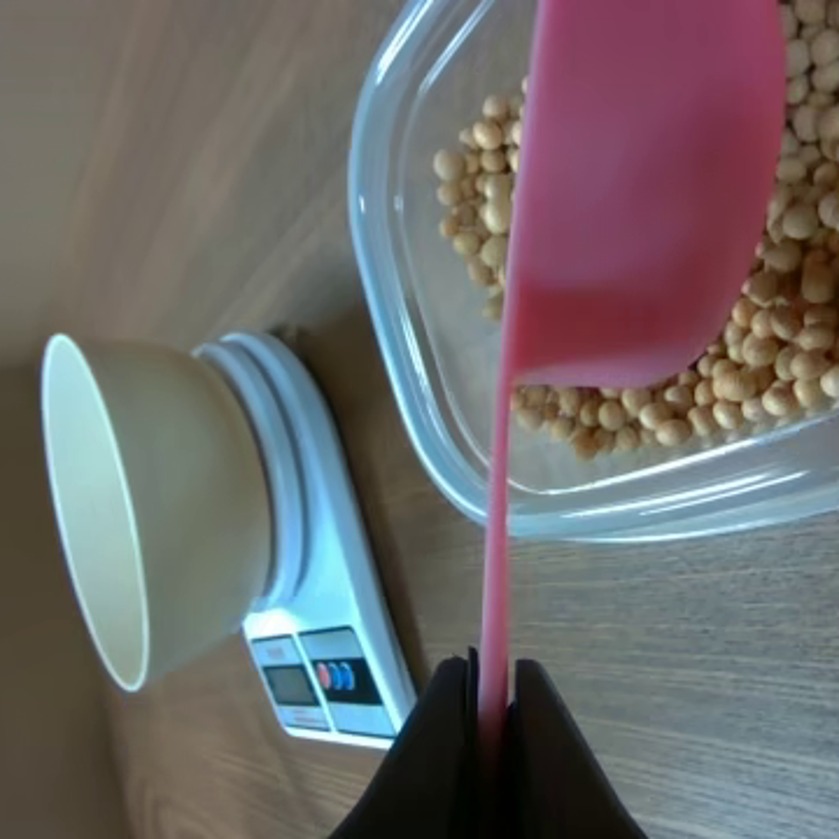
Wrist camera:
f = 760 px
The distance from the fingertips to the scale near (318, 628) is 0.293 metres.
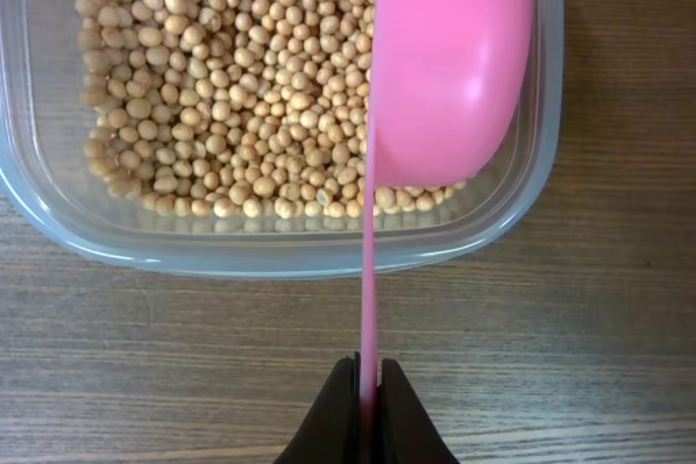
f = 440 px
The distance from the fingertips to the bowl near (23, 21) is 0.130 metres.
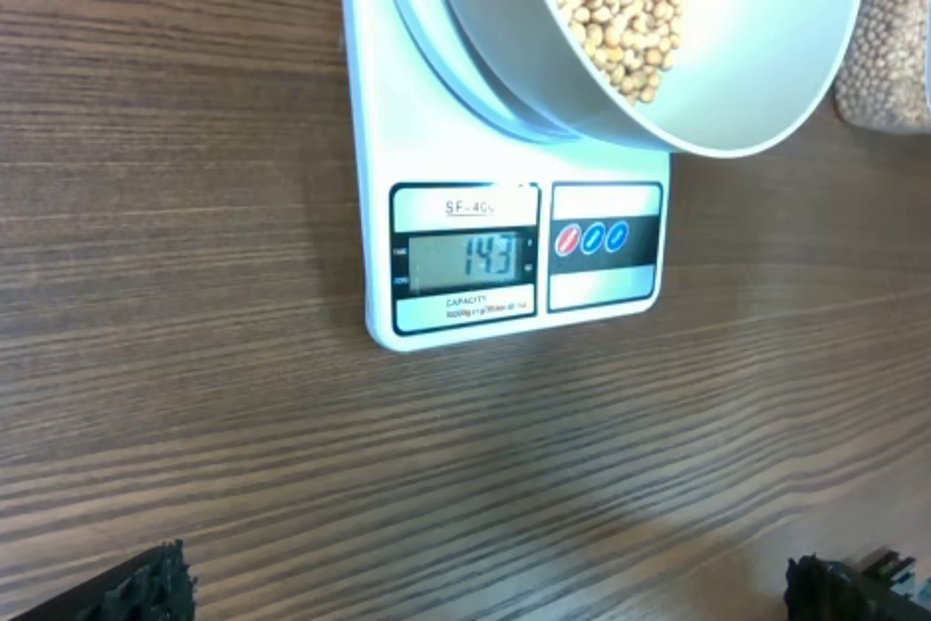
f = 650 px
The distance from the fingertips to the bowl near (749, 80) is 0.224 metres.
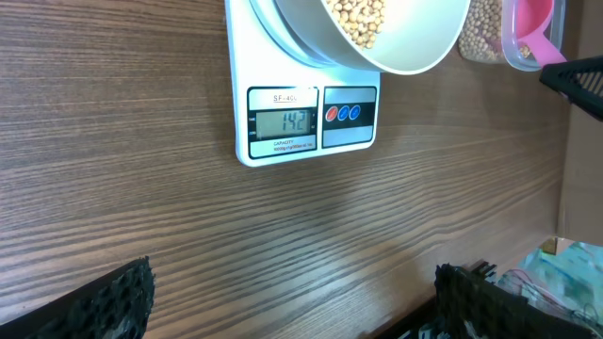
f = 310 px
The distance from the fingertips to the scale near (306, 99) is 0.185 metres.
